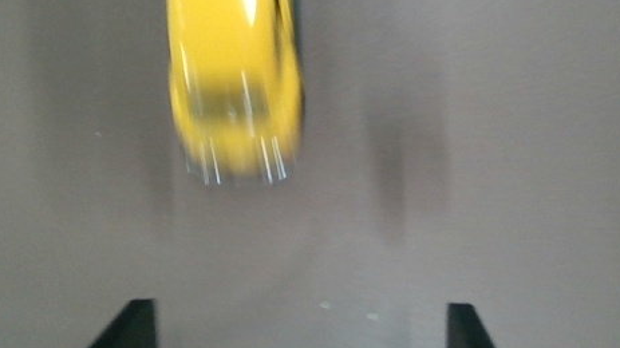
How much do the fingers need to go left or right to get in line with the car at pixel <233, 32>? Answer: Should be 1.7 centimeters to the left.
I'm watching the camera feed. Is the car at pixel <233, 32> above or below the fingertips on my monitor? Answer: In the camera image, the car at pixel <233, 32> is above the fingertips.
